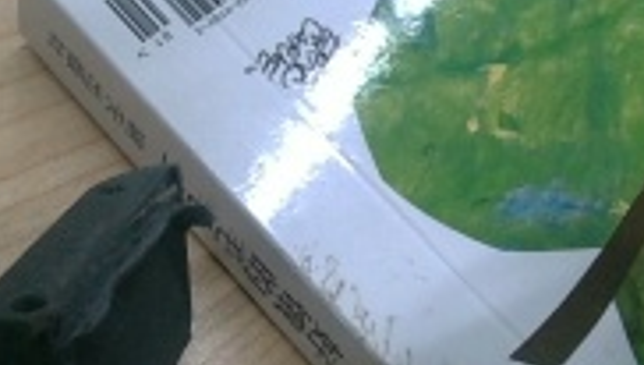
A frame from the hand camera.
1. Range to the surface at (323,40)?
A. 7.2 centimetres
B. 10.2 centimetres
B
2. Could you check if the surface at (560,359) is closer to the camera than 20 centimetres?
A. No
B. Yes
B
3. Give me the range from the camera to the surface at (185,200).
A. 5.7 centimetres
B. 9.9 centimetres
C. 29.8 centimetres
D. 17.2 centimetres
B
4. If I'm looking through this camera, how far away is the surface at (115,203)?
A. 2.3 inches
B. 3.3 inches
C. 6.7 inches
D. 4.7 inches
B
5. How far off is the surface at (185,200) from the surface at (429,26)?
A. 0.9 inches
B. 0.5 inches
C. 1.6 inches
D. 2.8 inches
C
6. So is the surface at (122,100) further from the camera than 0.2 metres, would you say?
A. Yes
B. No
B
